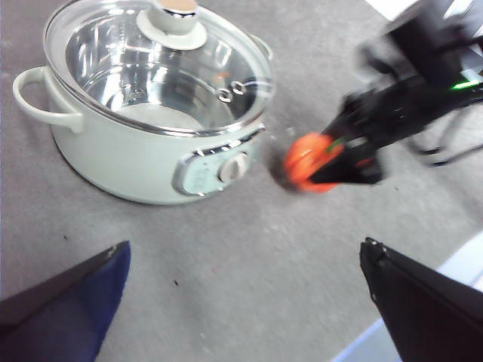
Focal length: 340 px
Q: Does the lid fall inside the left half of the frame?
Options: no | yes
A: yes
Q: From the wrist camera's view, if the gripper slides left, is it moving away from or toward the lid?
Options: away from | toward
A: toward
